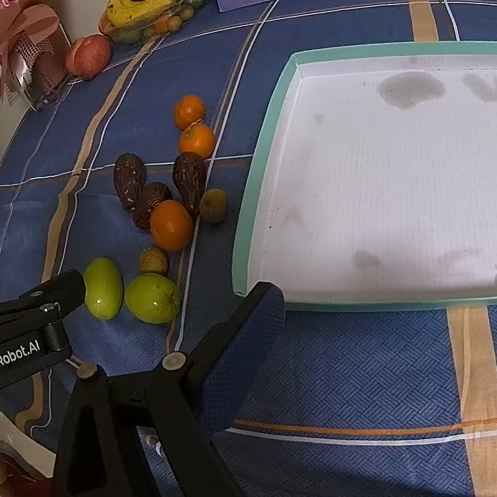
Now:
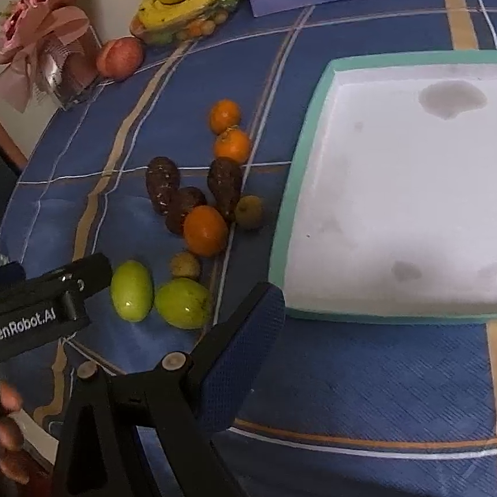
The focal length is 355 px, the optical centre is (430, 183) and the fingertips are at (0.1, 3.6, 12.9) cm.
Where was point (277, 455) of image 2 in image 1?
[247, 446]
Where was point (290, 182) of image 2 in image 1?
[252, 175]
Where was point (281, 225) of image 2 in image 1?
[243, 218]
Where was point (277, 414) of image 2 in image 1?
[249, 406]
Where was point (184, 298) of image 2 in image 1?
[152, 292]
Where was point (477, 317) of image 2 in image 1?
[437, 303]
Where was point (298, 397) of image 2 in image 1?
[267, 388]
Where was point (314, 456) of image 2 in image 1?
[283, 446]
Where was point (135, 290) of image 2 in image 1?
[106, 288]
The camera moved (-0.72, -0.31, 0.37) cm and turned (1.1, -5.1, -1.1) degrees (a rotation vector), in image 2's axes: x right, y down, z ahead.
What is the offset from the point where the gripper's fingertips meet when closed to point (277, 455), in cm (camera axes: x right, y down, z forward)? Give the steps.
Match in image 1: (247, 446)
Lens distortion: too large to triangulate
Depth ≈ 15.1 cm
Right of the camera ≈ -9.2 cm
Down from the camera ≈ 16.3 cm
Offset = (right, down, depth) − fingertips = (-9.2, 16.3, 15.1) − (0.1, 3.6, 12.9) = (-9.3, 12.7, 2.2) cm
Between the fingers? no
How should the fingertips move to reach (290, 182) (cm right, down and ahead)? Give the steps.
Match in image 1: (252, 175)
Lens distortion: too large to triangulate
Depth ≈ 23.5 cm
Right of the camera ≈ -9.8 cm
Down from the camera ≈ -0.1 cm
Offset = (right, down, depth) − fingertips = (-9.8, -0.1, 23.5) − (0.1, 3.6, 12.9) = (-9.9, -3.7, 10.6) cm
Between the fingers? no
